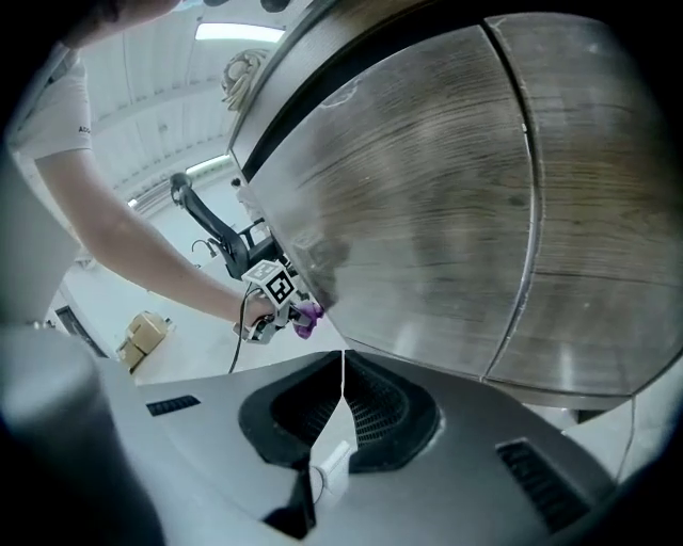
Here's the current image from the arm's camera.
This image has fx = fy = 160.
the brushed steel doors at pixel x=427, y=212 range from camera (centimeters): 12.9
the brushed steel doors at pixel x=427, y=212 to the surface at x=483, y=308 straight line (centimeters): 12.7
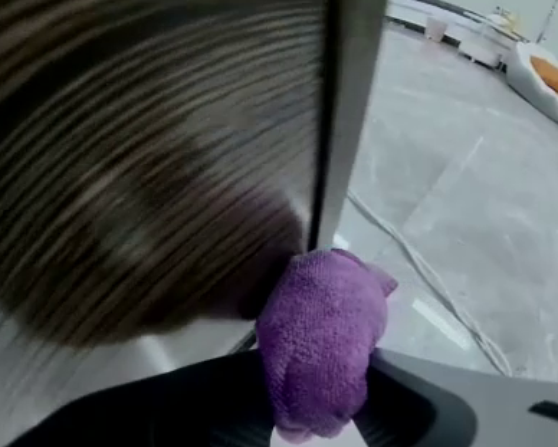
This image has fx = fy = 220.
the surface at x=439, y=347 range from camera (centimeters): 28.4
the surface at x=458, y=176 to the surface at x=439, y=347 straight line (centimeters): 48.2
